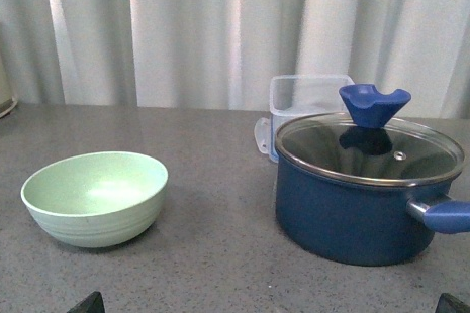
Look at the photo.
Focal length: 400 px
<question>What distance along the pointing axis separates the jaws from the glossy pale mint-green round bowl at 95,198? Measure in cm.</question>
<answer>31.0 cm</answer>
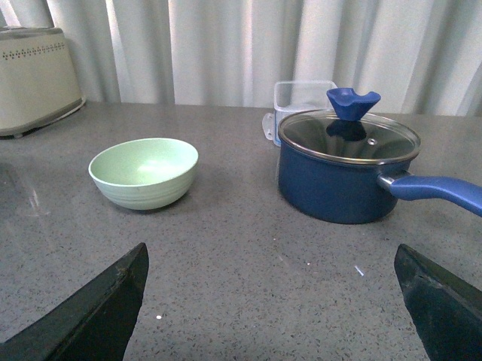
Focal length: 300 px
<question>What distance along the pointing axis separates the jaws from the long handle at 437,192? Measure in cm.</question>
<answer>14.5 cm</answer>
